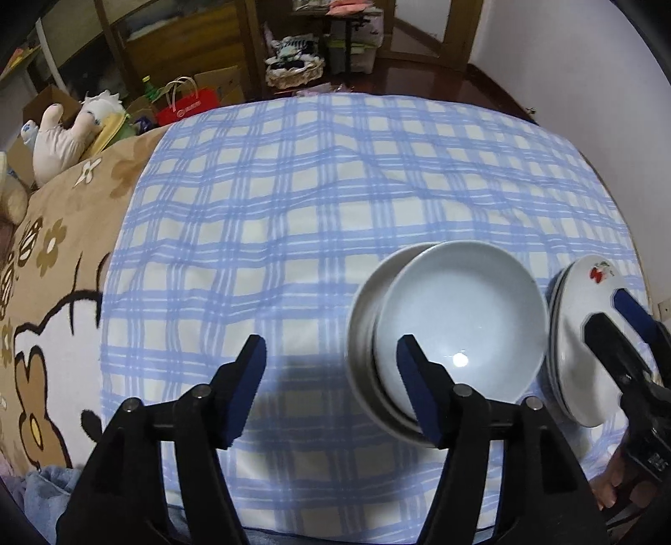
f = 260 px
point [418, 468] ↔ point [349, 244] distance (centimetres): 20.1
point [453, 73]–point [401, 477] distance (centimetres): 226.7
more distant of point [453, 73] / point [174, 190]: point [453, 73]
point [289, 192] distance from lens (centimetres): 26.2
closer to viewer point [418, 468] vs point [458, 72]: point [418, 468]
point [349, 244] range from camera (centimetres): 22.7
